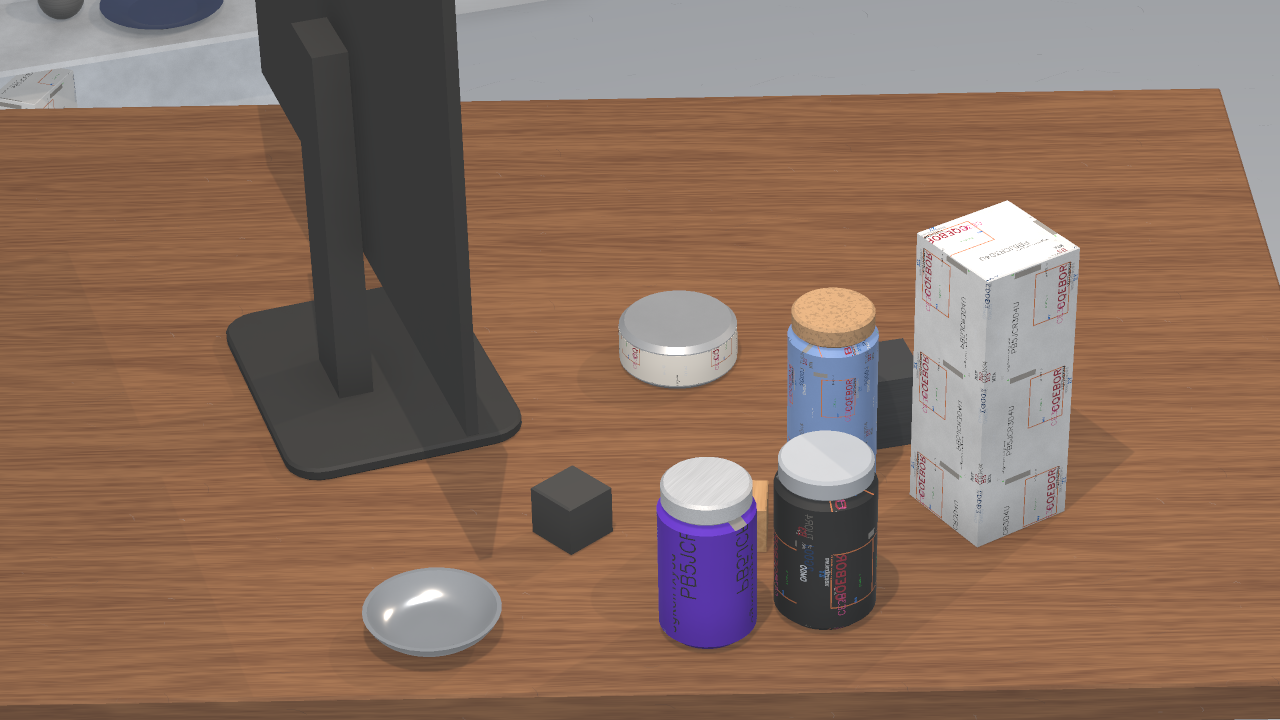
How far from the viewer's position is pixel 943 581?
2206mm

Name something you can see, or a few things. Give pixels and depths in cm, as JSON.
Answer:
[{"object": "bowl", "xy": [432, 611], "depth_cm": 218.2}, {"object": "cube", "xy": [571, 510], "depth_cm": 221.8}]

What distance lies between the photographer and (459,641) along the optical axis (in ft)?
7.070

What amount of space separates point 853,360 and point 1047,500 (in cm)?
16.6

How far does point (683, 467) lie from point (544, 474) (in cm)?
21.6

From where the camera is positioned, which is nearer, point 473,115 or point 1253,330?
point 1253,330

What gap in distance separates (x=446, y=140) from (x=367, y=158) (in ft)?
0.776

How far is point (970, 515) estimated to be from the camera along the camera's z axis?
2.230m

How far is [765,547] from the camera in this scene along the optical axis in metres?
2.234

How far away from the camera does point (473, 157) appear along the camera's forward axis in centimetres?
269.7

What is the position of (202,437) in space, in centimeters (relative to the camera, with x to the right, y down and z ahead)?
(-30.6, 5.4, 236.5)

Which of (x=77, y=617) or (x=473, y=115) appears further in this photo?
(x=473, y=115)

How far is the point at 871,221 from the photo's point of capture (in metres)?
2.599

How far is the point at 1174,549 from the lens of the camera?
7.317 ft

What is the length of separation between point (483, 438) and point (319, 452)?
11.4cm

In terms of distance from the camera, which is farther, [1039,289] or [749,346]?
[749,346]

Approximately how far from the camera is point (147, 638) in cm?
217.1

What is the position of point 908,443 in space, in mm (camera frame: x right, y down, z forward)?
(186, 58, 2340)
